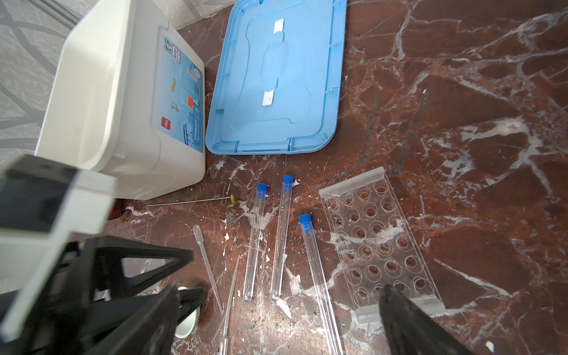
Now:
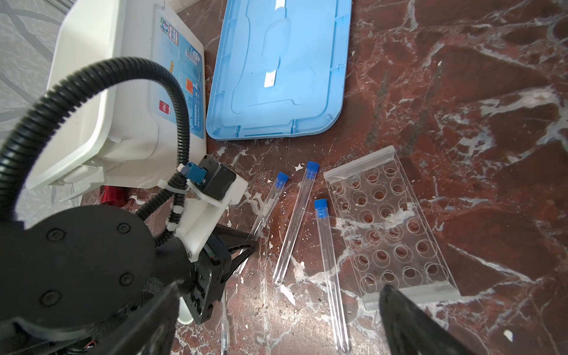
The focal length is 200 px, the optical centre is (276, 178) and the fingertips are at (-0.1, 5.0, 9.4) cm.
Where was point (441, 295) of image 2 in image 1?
[429, 309]
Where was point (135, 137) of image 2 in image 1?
[138, 153]
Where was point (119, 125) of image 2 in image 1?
[123, 142]
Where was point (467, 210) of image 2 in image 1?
[451, 227]
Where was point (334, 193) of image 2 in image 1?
[328, 209]
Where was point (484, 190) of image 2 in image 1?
[465, 209]
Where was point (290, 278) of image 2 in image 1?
[286, 291]
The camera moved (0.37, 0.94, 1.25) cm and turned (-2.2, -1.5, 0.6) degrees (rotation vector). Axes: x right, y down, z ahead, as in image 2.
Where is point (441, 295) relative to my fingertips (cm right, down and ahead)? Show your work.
Match in image 1: (429, 309)
Lens distortion: small
Without the rotation = (429, 309) rotated by (2.2, 1.5, -0.6) degrees = (435, 299)
Shift in x = 435 − 441 = -6 px, too small to triangulate
Depth ≈ 16.7 cm
Right of the camera ≈ 13.9 cm
Down from the camera ≈ 9.2 cm
From the fingertips = (right, down, depth) − fingertips = (13.9, 9.2, 16.7) − (-0.1, 5.0, 9.4) = (14.0, 4.2, 7.3) cm
Is that point where the fingertips would close? no
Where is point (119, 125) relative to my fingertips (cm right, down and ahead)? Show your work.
Match in image 1: (123, 142)
Lens distortion: small
Without the rotation = (123, 142) rotated by (2.2, 1.5, -0.6) degrees = (130, 136)
Shift in x = 130 − 119 = 11 px
Pixels from centre = 130 − 276 = -146 px
Depth = (focal length × move right − pixels from centre × move ahead) ÷ shift = (200 × 0.37 − (-146) × 1.25) ÷ 11 = (74 − (-182.5)) ÷ 11 = 256.5 ÷ 11 = 23.3 cm
Right of the camera ≈ -18.3 cm
Down from the camera ≈ -5.8 cm
From the fingertips = (right, down, depth) − fingertips = (-18.3, -5.8, 23.3) − (-0.1, 5.0, 9.4) = (-18.2, -10.8, 13.9) cm
Is that point where the fingertips would close? no
